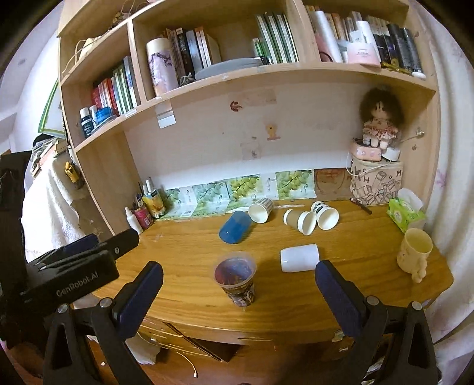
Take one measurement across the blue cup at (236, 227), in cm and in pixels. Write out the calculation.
Actual span ≈ 11.9 cm
Edge pixels: (224, 242), (248, 214)
Span in the image = √((248 − 224)² + (242 − 214)²) = 37 px
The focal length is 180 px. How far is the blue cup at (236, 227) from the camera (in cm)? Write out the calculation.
Distance = focal length × actual span / span in the image = 180 × 11.9 / 37 = 57.9 cm
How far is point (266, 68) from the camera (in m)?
0.27
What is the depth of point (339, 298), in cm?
7.5
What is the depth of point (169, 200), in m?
0.85
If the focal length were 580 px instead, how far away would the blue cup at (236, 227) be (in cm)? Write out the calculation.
Distance = focal length × actual span / span in the image = 580 × 11.9 / 37 = 186.5 cm
